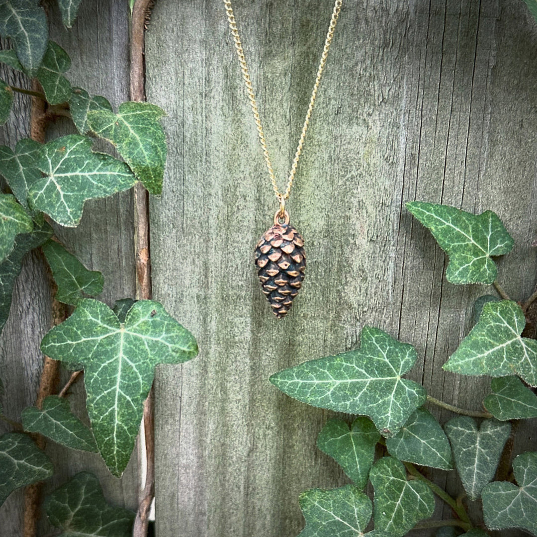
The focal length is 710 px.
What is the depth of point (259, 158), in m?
0.219
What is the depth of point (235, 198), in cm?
22.2
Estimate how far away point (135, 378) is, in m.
0.197
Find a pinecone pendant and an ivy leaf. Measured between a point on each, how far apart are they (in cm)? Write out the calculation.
Pinecone pendant: at (280, 264), depth ~ 20.4 cm
Ivy leaf: at (118, 366), depth ~ 19.8 cm
Difference in the image plane ~ 5.3 cm
Depth difference = 20.4 - 19.8 = 0.6 cm
Straight-line distance = sqrt(difference in the image plane**2 + depth difference**2) = sqrt(5.3**2 + 0.6**2) = 5.3 cm
